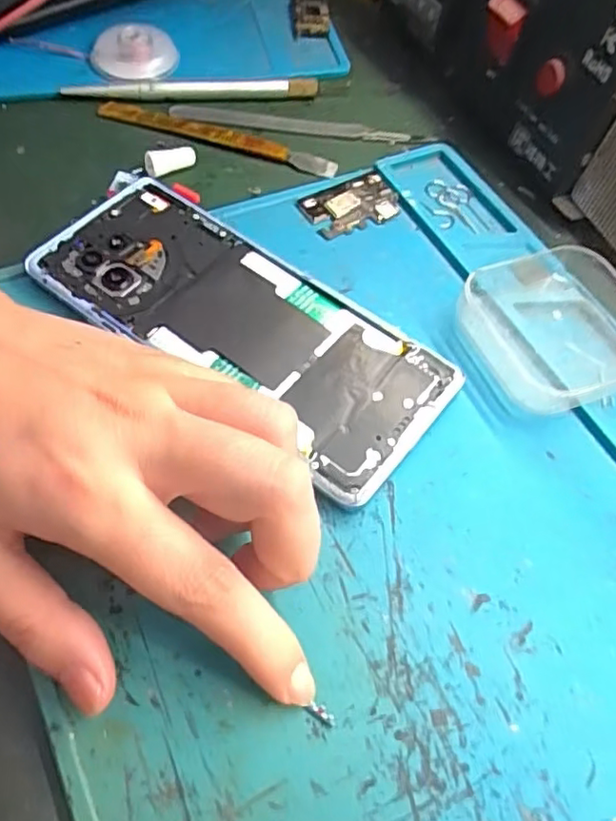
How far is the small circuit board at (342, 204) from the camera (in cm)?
27.3
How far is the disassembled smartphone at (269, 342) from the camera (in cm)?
23.5
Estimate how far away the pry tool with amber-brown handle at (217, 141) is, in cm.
29.5
